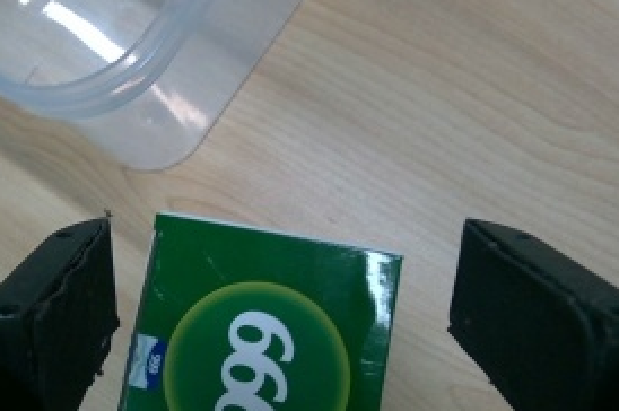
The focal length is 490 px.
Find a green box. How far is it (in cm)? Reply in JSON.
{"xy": [263, 335], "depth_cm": 14.0}
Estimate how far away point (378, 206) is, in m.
0.220
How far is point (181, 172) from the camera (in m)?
0.230
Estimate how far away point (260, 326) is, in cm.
14.0
